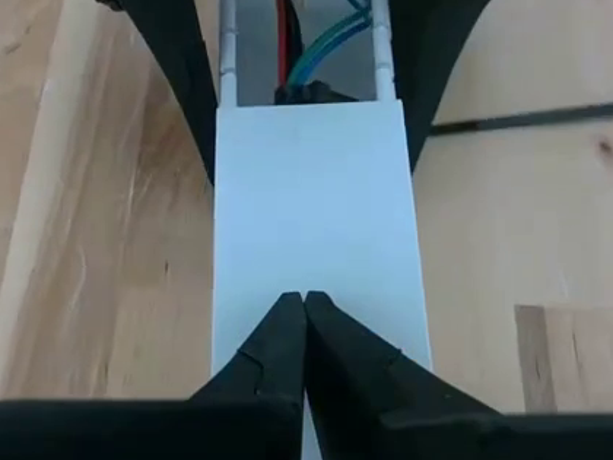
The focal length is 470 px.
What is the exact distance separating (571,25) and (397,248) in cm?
13.3

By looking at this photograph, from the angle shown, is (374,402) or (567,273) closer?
(374,402)

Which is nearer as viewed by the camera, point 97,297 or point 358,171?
point 358,171

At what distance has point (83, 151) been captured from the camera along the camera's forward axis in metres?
0.166

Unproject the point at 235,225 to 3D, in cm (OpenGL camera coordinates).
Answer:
(-1.8, 0.1, -11.7)

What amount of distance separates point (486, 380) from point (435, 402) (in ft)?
0.311

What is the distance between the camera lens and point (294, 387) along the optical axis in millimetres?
64

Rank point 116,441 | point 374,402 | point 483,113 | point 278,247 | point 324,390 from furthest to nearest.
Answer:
point 483,113
point 278,247
point 324,390
point 374,402
point 116,441

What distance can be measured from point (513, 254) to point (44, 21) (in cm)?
20.0

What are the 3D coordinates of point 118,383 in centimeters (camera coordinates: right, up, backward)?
(-5.9, -4.8, -14.3)

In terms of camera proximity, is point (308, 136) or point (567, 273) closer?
point (308, 136)

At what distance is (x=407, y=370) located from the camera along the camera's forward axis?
7.2 centimetres

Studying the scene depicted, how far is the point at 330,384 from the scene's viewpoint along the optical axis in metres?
0.082

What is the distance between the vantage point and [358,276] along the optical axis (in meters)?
0.114

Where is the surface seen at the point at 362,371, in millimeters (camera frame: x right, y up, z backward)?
(8, -21, -71)

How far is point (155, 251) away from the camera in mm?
155

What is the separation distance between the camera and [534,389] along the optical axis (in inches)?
5.80

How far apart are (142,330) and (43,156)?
76 mm

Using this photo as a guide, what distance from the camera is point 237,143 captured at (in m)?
0.125

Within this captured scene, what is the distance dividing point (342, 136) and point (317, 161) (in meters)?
0.010

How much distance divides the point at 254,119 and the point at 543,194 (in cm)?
10.2

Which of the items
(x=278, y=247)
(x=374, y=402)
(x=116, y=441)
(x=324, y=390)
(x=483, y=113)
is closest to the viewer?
(x=116, y=441)

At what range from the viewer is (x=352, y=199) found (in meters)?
0.122
